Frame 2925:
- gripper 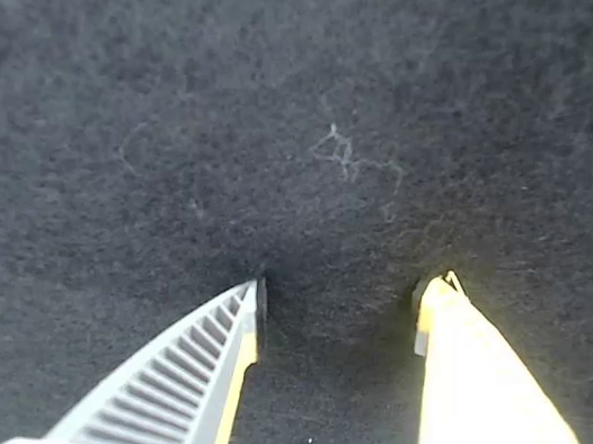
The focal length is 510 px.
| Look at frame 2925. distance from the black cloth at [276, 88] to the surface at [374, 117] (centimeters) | 1.8 |
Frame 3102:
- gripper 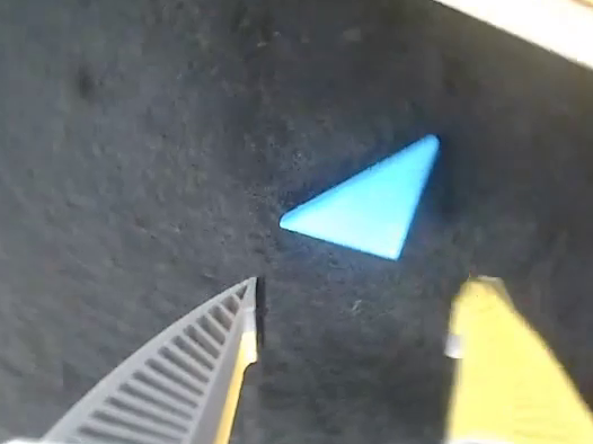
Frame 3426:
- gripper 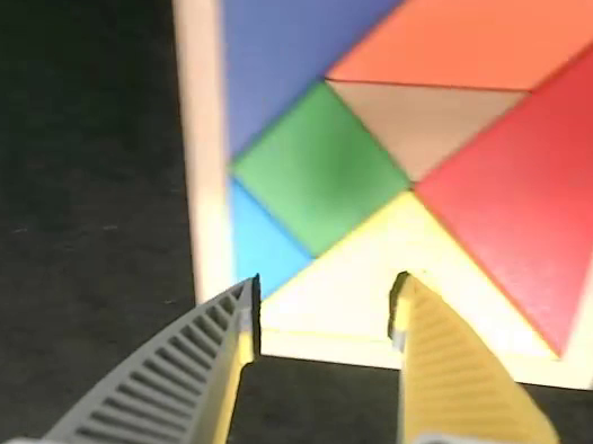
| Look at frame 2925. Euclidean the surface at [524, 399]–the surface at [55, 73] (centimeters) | 9.3 |
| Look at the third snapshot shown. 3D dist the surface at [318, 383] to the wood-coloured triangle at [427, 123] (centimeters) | 9.3 |
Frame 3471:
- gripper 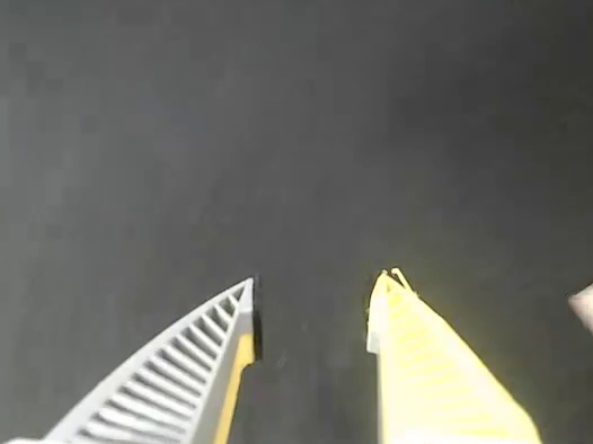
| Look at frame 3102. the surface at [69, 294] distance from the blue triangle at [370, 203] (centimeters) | 11.1 |
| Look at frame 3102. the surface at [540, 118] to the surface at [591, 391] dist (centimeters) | 8.4 |
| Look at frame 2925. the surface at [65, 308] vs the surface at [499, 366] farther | surface at [65, 308] |
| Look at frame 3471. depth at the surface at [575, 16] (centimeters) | 19.6 |
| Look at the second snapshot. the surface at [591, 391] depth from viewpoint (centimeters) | 15.4 |
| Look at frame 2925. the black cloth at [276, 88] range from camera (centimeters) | 8.8 |
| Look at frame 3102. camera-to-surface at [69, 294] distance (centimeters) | 17.9 |
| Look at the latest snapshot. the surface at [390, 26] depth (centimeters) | 21.3 |
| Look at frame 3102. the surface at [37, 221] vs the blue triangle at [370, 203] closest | blue triangle at [370, 203] |
